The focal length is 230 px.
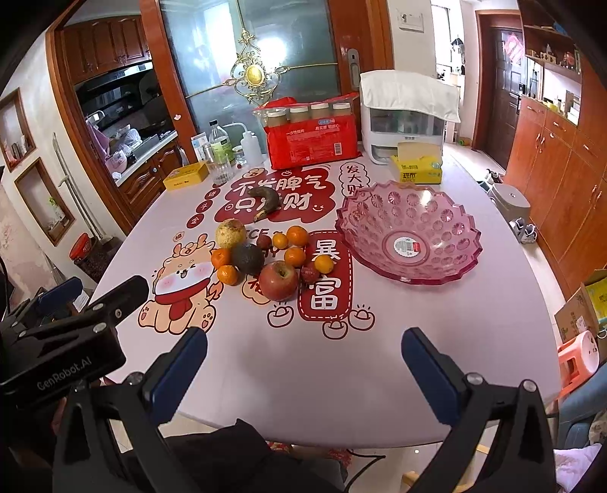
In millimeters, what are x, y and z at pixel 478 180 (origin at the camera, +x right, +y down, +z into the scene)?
(1794, -836, 1782)

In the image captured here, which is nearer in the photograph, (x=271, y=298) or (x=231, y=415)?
(x=231, y=415)

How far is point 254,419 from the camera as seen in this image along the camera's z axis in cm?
26.7

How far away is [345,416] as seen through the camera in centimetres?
25.7

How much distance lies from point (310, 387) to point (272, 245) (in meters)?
0.296

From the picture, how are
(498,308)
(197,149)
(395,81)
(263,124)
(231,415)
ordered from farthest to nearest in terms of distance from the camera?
1. (197,149)
2. (263,124)
3. (395,81)
4. (498,308)
5. (231,415)

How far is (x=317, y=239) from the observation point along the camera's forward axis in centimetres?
47.7

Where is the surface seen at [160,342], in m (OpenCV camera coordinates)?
(-0.276, 0.155, 0.363)

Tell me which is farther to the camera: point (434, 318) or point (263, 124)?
point (263, 124)

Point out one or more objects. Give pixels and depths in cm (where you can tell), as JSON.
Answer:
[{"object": "empty pink glass bowl", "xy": [451, 265]}, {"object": "red apple", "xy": [279, 280], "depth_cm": 36.2}, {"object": "yellow pear", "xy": [230, 233], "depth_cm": 45.7}, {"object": "blackened banana", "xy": [273, 197], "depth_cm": 56.5}, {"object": "dark avocado", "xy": [248, 259], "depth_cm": 41.0}]

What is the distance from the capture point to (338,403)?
0.886ft

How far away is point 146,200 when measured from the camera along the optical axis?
143.1 cm

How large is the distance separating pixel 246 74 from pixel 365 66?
416mm

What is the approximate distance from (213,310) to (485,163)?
3165mm

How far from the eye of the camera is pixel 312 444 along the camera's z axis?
0.237 metres

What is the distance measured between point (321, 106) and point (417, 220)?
0.445 m

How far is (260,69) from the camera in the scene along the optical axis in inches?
23.55

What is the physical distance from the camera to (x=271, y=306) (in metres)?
0.388
